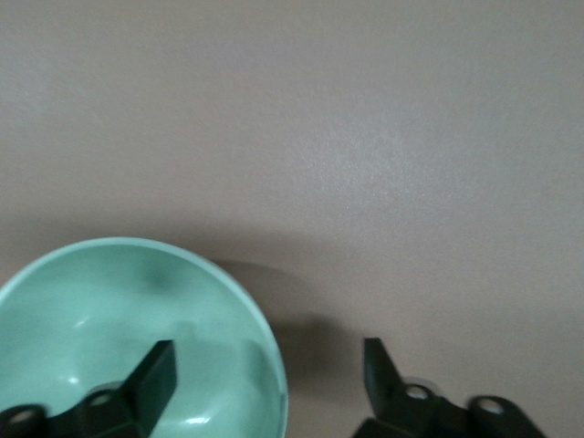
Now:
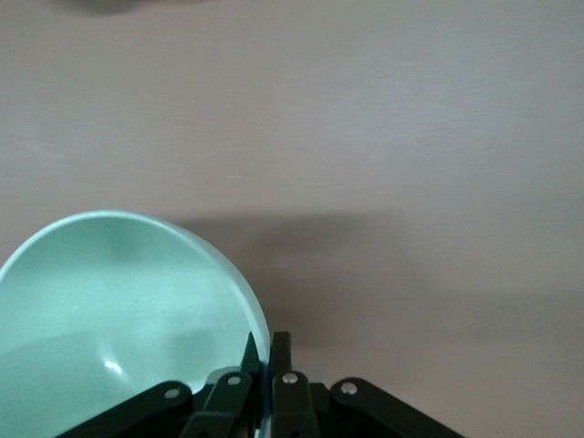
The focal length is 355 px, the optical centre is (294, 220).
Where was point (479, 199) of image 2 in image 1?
[272, 187]
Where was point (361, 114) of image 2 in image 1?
[160, 44]
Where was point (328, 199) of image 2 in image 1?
[92, 135]
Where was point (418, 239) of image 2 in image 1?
[188, 217]
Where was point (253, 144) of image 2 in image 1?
[17, 38]
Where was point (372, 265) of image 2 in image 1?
[124, 235]
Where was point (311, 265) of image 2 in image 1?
[48, 213]
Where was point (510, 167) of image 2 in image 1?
[316, 159]
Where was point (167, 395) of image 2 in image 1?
on the gripper
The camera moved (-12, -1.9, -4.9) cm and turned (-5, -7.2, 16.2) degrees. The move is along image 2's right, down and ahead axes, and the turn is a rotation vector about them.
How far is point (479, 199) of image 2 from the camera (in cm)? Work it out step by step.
In image 1: (272, 187)
Lens distortion: small
Corrected for the turn = (272, 187) rotated by (5, 7.2, -16.2) degrees = (303, 157)
Disparity in x = 303 - 479 = -176 px
Pixels from centre = 303 - 294 = 9 px
Depth = (focal length * move right - pixels from centre * move ahead) / disparity = (355 * (-12) - 9 * (-4.9)) / (-176) = (-4260 - (-44.1)) / (-176) = -4215.9 / (-176) = 24.0 cm
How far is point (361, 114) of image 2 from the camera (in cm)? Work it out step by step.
In image 1: (160, 44)
Lens distortion: small
Corrected for the turn = (160, 44) rotated by (5, 7.2, -16.2) degrees = (157, 52)
Disparity in x = 157 - 361 = -204 px
Pixels from centre = 157 - 294 = -137 px
Depth = (focal length * move right - pixels from centre * move ahead) / disparity = (355 * (-12) - (-137) * (-4.9)) / (-204) = (-4260 - 671.3) / (-204) = -4931.3 / (-204) = 24.2 cm
